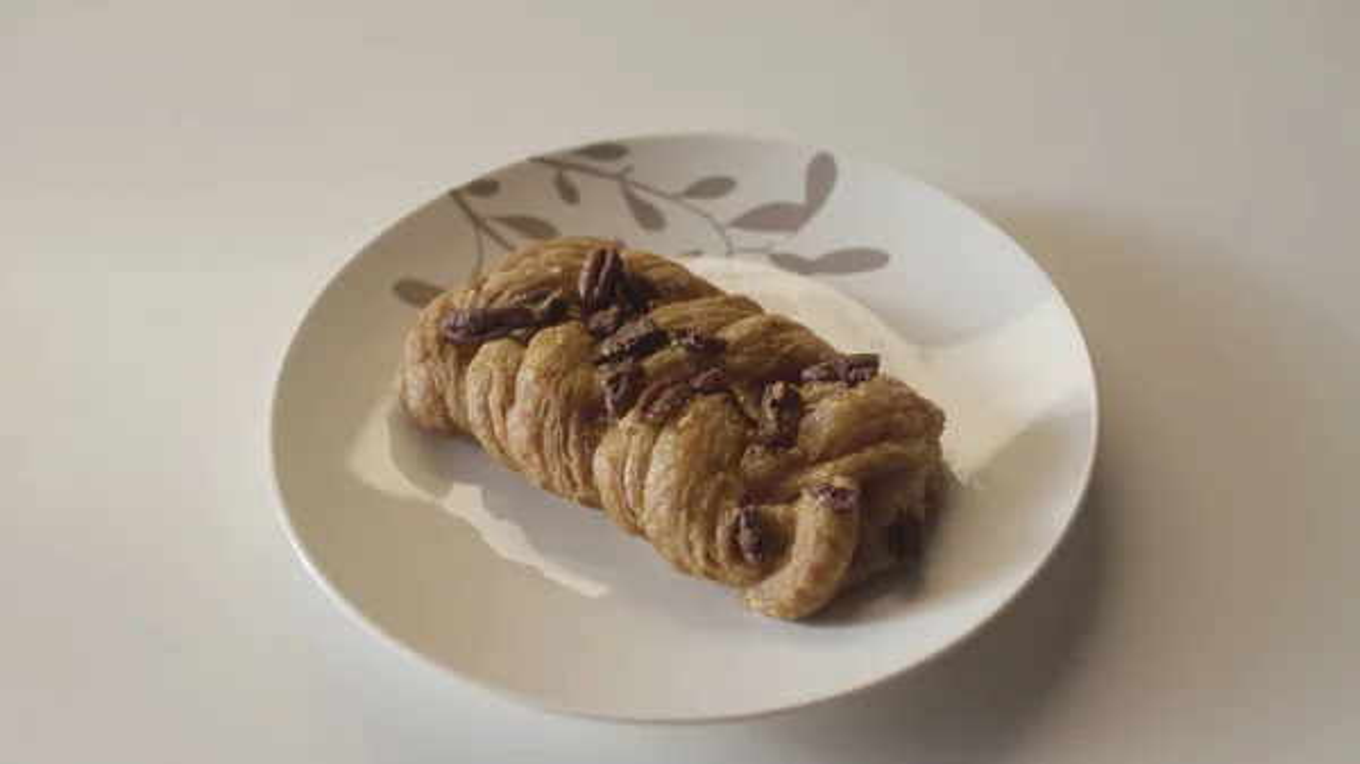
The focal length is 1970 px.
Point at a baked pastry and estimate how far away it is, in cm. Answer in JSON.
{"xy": [683, 420], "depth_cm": 43.8}
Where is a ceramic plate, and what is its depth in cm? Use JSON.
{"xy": [572, 558], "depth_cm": 45.1}
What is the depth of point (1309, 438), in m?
0.462
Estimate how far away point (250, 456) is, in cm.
49.5
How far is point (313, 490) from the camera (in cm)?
46.0
